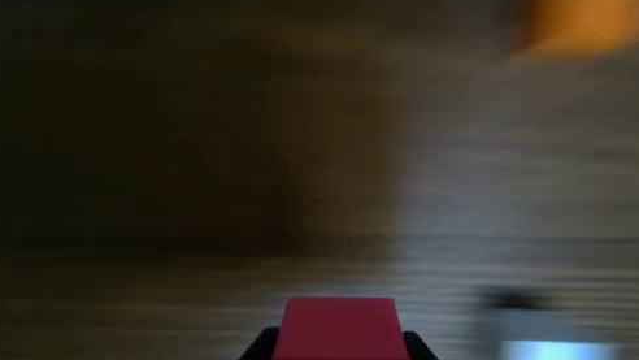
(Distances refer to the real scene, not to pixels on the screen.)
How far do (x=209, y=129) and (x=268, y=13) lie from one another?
0.045m

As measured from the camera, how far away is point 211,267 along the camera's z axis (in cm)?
15.6

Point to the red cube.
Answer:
(340, 328)

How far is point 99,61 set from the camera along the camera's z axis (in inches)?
5.88

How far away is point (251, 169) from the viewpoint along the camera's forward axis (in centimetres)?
15.3

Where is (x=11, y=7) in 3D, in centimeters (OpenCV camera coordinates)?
(-10.3, -5.8, 14.7)

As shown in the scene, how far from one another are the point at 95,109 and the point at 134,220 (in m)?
0.041

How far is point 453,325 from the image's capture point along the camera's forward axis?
0.160m

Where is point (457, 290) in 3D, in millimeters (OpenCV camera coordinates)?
(54, 43, 159)

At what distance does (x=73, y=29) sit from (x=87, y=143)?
0.039 metres

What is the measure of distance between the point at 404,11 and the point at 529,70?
1.98 inches

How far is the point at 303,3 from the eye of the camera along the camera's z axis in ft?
0.486

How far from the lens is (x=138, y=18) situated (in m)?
0.148

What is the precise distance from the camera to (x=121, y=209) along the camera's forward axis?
0.154 meters

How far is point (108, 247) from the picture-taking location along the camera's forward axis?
15.5 centimetres
